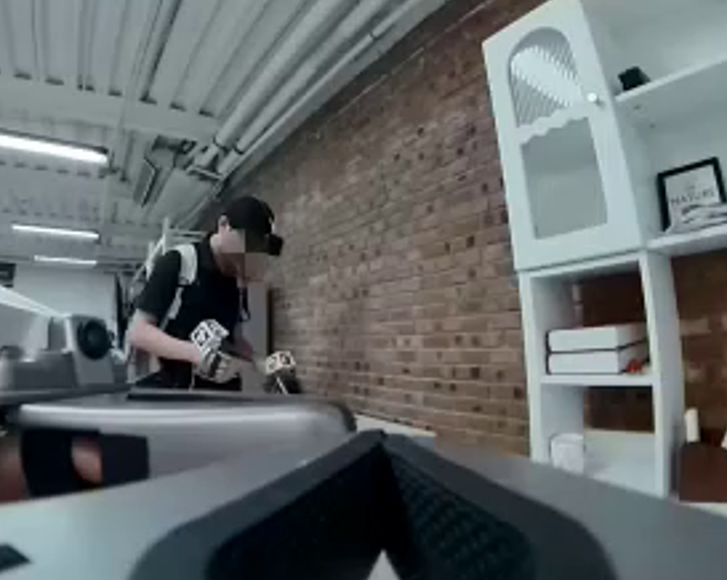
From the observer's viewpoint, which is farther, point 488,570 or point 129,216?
point 129,216

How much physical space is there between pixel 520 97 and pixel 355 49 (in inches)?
48.17

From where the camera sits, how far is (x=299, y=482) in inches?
3.46

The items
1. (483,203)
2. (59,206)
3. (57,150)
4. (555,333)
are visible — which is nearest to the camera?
(555,333)

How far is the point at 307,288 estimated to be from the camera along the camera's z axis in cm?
240.9

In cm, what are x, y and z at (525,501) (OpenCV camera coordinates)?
(3.2, 4.4, 7.5)

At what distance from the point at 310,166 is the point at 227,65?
96.3 cm

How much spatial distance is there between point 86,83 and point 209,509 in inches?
138.17

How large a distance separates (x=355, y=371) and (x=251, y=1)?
208.4cm

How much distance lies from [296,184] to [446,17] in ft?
4.681

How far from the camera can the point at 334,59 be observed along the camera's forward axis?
75.47 inches

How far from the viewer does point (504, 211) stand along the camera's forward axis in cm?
130.3

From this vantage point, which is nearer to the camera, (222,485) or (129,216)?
(222,485)

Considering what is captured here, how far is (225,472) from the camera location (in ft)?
0.292

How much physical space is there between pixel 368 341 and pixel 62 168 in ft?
11.723

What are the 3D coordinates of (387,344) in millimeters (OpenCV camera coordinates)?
(104, 245, 1797)

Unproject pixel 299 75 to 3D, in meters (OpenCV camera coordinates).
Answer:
(-0.363, -1.165, 2.004)

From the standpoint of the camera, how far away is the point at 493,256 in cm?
134.3

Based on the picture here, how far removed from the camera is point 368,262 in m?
1.923

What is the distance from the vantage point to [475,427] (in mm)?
1395

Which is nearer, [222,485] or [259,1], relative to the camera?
[222,485]

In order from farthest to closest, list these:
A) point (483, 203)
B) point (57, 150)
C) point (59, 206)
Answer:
point (59, 206) > point (57, 150) > point (483, 203)

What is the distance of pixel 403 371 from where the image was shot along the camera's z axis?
5.621 feet
